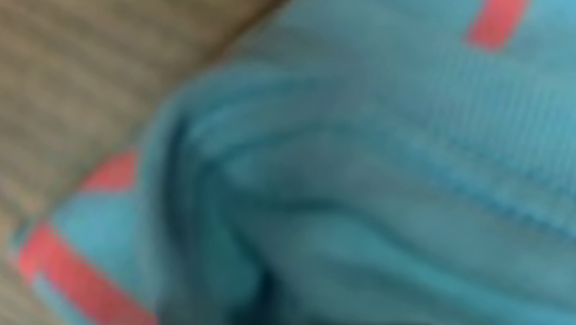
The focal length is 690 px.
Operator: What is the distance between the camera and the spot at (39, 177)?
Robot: about 152 millimeters
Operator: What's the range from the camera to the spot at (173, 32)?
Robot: about 150 millimeters
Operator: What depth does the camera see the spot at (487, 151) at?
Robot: about 112 millimeters
